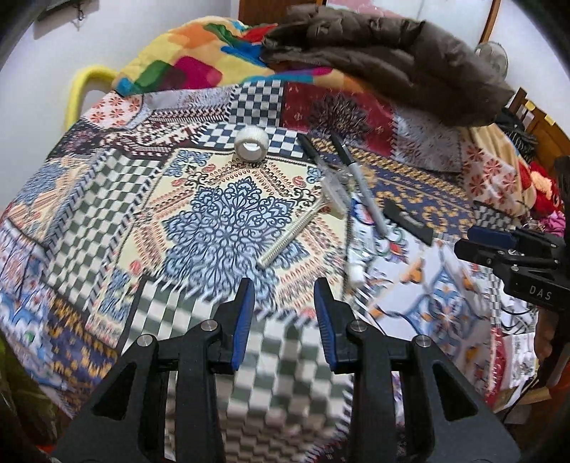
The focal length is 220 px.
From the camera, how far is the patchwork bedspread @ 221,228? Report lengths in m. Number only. 0.197
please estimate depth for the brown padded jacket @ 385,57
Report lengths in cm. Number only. 26.2
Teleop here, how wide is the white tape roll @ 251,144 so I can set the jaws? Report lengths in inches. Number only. 1.5
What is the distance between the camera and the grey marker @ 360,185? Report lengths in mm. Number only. 219
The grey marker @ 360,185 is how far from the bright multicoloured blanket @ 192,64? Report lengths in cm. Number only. 47.4
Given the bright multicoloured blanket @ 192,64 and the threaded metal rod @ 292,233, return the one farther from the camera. bright multicoloured blanket
